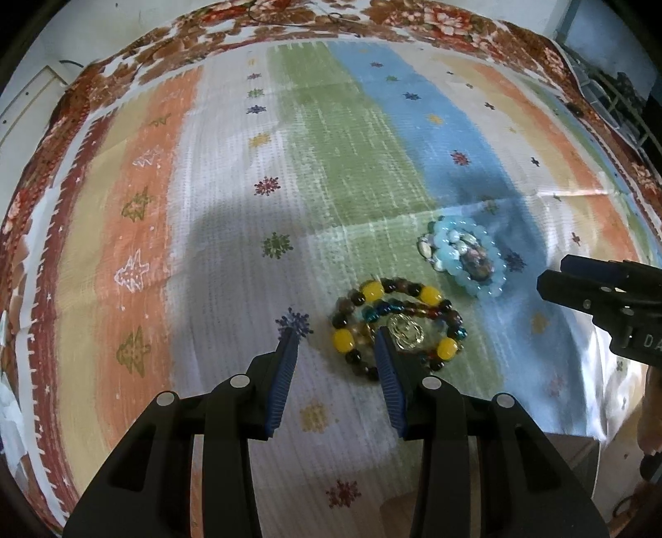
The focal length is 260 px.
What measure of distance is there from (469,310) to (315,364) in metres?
0.115

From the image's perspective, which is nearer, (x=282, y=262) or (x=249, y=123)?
(x=282, y=262)

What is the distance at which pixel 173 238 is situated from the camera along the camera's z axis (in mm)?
172

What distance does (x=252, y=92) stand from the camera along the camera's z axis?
24.8cm

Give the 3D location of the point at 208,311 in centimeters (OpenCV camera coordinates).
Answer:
(-8.5, 2.6, 15.4)

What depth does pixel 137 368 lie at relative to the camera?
0.134 metres

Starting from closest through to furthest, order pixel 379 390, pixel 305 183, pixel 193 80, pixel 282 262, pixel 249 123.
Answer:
pixel 379 390 → pixel 282 262 → pixel 305 183 → pixel 249 123 → pixel 193 80

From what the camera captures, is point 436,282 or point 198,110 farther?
point 198,110

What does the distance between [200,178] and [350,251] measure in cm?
15.0

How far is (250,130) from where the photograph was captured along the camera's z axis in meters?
0.218

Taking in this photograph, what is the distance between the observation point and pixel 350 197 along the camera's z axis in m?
0.192

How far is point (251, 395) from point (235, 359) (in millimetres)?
84

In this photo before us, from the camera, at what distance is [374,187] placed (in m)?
0.197

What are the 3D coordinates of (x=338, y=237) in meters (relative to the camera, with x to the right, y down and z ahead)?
(0.002, -0.025, 0.179)

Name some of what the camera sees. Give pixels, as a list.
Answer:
- yellow-and-dark bead bracelet (397, 327)

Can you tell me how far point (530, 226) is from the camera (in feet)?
0.641

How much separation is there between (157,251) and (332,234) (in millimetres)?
141

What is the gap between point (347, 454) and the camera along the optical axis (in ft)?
0.419
